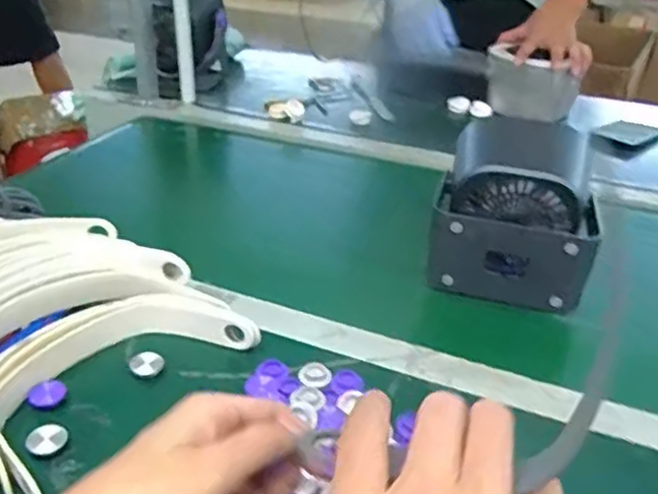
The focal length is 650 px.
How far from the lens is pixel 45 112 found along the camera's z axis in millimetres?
1908

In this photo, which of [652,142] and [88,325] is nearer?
[88,325]

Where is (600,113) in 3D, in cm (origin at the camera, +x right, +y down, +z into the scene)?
(44.0, -21.6, 106.3)

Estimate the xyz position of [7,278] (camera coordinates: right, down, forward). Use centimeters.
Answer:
(-26.6, 2.6, 53.8)

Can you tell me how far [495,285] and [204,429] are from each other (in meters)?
0.38

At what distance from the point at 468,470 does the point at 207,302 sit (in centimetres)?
35.1

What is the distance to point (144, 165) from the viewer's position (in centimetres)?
107.2

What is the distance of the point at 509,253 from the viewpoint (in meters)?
0.60

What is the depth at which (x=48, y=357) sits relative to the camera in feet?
1.63

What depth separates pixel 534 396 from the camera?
51.7 cm

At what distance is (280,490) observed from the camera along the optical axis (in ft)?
1.06

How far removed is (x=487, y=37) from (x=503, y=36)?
0.07 m

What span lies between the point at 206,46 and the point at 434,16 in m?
0.38

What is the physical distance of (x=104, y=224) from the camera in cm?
58.4

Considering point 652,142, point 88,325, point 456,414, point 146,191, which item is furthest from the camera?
point 146,191

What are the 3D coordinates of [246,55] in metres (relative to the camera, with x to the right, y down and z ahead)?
(-0.165, -0.382, 1.299)

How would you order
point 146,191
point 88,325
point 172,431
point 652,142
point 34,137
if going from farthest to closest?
point 34,137
point 146,191
point 652,142
point 88,325
point 172,431

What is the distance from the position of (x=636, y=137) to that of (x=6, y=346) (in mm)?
902

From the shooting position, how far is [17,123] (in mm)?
1877

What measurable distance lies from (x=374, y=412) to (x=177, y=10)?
0.89 m

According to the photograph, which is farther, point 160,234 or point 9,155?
point 9,155

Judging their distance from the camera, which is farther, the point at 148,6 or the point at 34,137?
the point at 34,137

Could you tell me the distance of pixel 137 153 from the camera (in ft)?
3.48
